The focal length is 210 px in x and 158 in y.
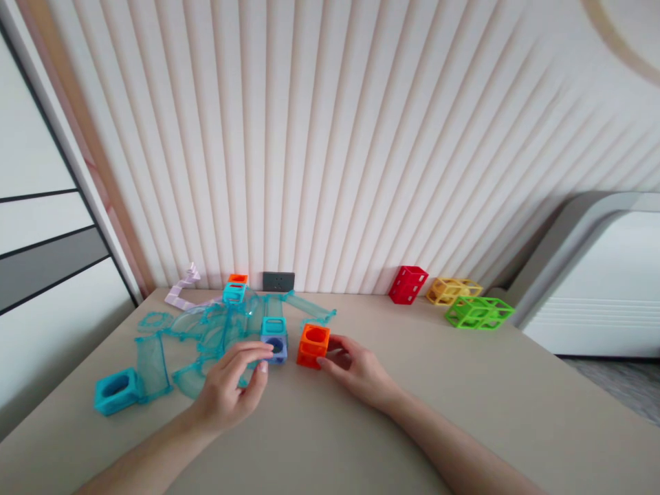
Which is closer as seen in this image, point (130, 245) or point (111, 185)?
point (111, 185)

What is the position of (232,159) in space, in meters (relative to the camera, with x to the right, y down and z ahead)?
(-0.188, -0.228, 0.376)

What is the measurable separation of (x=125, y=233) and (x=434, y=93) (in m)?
0.727

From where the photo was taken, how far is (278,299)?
57.5cm

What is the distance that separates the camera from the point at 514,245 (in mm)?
648

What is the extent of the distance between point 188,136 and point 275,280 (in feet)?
1.577

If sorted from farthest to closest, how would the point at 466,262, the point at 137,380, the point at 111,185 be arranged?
the point at 466,262 > the point at 111,185 > the point at 137,380

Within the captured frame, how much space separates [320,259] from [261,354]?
338 millimetres

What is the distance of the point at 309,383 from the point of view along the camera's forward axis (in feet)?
1.280

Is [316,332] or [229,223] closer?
[316,332]

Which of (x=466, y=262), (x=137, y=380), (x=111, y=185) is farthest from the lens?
(x=466, y=262)

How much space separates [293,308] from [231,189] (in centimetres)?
41.8

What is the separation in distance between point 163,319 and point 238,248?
26.5 cm

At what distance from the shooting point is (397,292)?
0.646 m

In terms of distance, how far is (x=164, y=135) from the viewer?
1.054ft

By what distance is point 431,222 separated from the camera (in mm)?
557

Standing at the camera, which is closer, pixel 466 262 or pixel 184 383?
pixel 184 383

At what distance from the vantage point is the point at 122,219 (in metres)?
0.406

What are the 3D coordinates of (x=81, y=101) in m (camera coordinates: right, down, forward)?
(-0.414, -0.327, 0.262)

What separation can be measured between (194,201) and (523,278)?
0.841m

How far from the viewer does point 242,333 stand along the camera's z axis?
1.388 ft

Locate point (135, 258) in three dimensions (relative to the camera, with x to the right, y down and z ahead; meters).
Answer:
(-0.529, 0.040, 0.484)

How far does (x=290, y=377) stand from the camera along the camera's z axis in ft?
1.278
